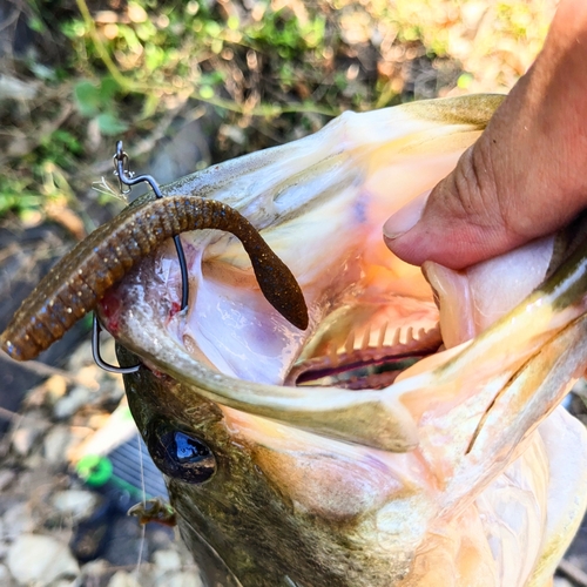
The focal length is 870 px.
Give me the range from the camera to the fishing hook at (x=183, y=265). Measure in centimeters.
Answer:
17.8 centimeters
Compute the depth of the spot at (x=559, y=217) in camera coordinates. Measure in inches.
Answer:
7.0 inches
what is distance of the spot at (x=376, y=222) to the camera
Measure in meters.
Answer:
0.212 meters
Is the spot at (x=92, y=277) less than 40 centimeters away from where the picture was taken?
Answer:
yes
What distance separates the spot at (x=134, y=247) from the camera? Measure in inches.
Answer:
6.5 inches
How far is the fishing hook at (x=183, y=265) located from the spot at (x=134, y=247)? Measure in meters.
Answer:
0.015 meters
